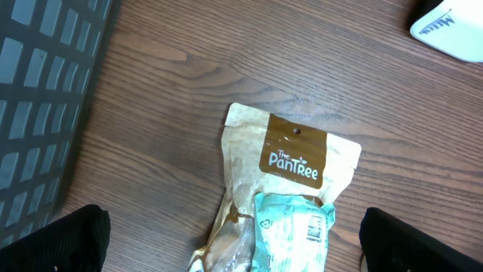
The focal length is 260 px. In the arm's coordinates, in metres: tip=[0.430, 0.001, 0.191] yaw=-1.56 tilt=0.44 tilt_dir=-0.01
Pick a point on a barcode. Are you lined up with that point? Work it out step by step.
Barcode: at (316, 219)
Spot straight below the gripper: (226, 160)
Gap right in the picture ≈ 0.084 m
Gap up in the picture ≈ -0.051 m
Picture right, in the arm's axes = (cos(yaw), sin(yaw)) = (cos(-1.56), sin(-1.56)) = (0.011, -1.000)
Picture up, in the arm's axes = (-sin(yaw), cos(yaw)) = (1.000, 0.011)
Move = gap right * picture right + gap up * picture up = 0.084 * (0.011, -1.000) + (-0.051) * (1.000, 0.011) = (-0.050, -0.085) m
New position = tip + move = (0.430, 0.001) + (-0.050, -0.085) = (0.380, -0.084) m
Distance to move = sqrt((-0.050)^2 + (-0.085)^2) = 0.099 m
Lined up (within 0.02 m)? 0.099 >= 0.02, so no
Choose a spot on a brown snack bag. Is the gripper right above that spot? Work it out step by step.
Brown snack bag: at (287, 159)
Spot straight below the gripper: (226, 160)
Gap right in the picture ≈ 0.062 m
Gap up in the picture ≈ 0.002 m
Picture right, in the arm's axes = (cos(yaw), sin(yaw)) = (cos(-1.56), sin(-1.56)) = (0.011, -1.000)
Picture up, in the arm's axes = (-sin(yaw), cos(yaw)) = (1.000, 0.011)
Move = gap right * picture right + gap up * picture up = 0.062 * (0.011, -1.000) + 0.002 * (1.000, 0.011) = (0.003, -0.062) m
New position = tip + move = (0.430, 0.001) + (0.003, -0.062) = (0.433, -0.061) m
Distance to move = sqrt(0.003^2 + (-0.062)^2) = 0.062 m
Lined up (within 0.02 m)? 0.062 >= 0.02, so no
